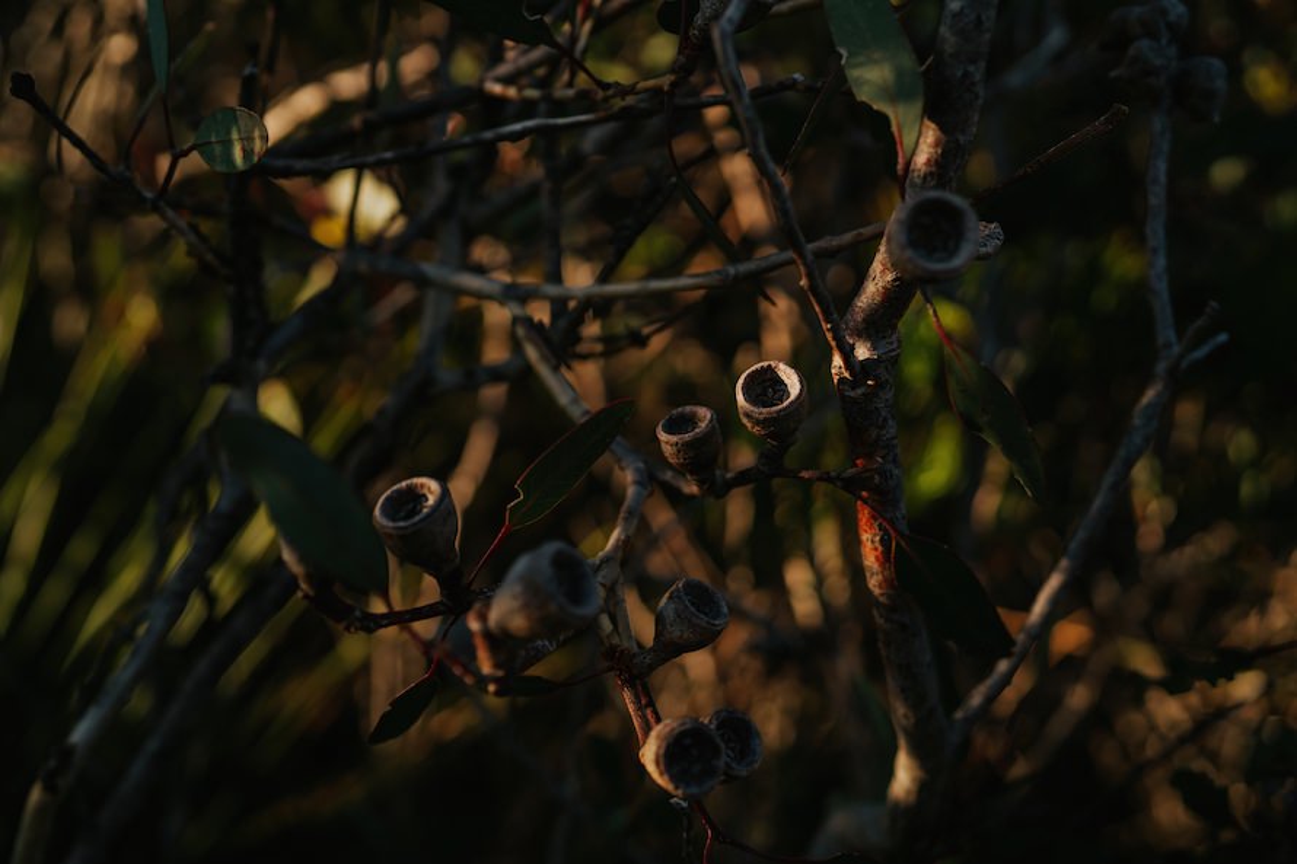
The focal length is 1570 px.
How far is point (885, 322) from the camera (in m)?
0.298
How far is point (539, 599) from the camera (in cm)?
24.8
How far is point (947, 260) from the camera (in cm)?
25.3
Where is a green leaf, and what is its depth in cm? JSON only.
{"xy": [306, 501], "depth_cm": 25.7}
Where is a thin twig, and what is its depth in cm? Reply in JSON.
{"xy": [504, 131], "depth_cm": 36.1}
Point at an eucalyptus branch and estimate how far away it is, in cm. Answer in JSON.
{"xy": [598, 289], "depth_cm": 36.0}
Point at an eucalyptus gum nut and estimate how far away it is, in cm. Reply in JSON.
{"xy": [544, 595], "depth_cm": 24.8}
